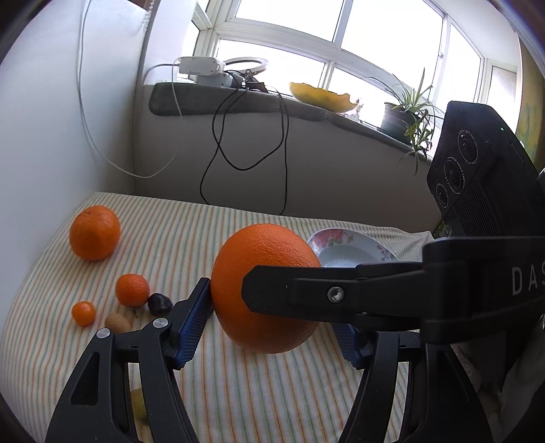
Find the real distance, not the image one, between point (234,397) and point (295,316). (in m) 0.133m
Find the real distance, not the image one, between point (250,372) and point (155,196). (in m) 0.505m
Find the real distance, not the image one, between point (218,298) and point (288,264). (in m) 0.038m
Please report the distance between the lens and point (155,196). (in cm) 50.5cm
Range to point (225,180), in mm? 508mm
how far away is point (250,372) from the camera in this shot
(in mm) 148mm
